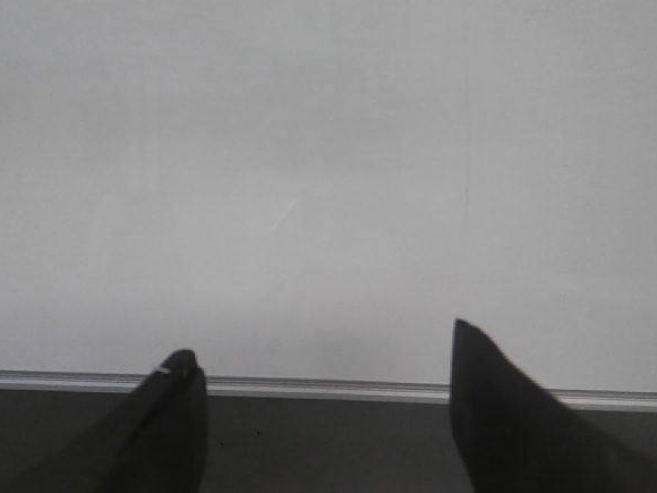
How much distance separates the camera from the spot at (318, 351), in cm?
Approximately 37.7 centimeters
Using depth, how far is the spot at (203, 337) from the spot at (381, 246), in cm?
Approximately 13.8 centimeters
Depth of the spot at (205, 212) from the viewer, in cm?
Approximately 31.7 centimeters
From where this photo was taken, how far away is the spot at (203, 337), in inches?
Approximately 14.7 inches
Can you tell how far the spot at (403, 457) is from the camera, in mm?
Approximately 1026 millimeters
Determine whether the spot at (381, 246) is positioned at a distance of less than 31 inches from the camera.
Yes
